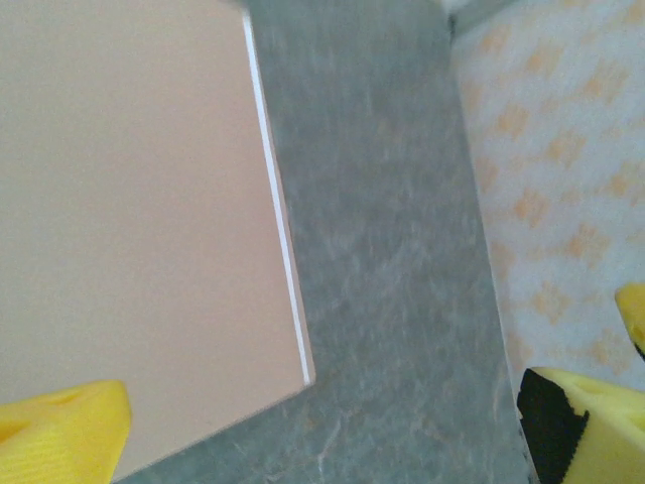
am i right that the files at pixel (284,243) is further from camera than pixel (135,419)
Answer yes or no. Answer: yes
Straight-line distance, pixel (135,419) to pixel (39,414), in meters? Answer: 0.16 meters
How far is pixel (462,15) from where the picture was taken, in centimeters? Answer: 66 centimeters
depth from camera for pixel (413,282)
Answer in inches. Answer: 16 inches
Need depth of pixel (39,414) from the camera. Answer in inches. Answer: 3 inches
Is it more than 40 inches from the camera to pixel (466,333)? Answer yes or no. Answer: no
